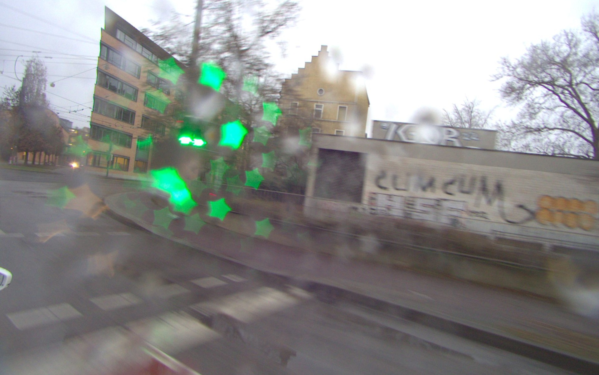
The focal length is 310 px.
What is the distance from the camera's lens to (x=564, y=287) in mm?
6107

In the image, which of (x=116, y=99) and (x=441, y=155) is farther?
(x=116, y=99)

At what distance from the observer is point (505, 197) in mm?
16780

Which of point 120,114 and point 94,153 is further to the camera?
point 120,114

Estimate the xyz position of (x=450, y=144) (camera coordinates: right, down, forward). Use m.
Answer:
(9.14, -3.00, 18.86)

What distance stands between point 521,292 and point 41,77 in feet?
193

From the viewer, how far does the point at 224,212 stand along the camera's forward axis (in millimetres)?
9936

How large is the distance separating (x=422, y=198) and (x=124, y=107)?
151ft

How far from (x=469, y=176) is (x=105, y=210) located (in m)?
17.6

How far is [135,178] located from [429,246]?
52214mm

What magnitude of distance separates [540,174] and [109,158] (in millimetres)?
47756

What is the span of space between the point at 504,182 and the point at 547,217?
272 cm

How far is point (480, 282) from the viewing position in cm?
656

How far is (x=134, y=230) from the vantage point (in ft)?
27.8

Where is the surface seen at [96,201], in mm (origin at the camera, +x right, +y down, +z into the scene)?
(-8963, 246, 13506)

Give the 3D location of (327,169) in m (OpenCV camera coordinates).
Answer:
(2.01, -1.92, 23.44)

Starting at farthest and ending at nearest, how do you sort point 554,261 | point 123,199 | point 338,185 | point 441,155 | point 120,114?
point 120,114 > point 338,185 > point 441,155 > point 123,199 > point 554,261

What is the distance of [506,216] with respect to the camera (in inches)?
658

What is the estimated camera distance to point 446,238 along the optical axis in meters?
7.17

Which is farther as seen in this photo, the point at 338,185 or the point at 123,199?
the point at 338,185

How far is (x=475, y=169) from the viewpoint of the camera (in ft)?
56.1

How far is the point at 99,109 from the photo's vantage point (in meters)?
42.5

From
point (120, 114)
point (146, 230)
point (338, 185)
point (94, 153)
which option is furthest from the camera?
point (120, 114)
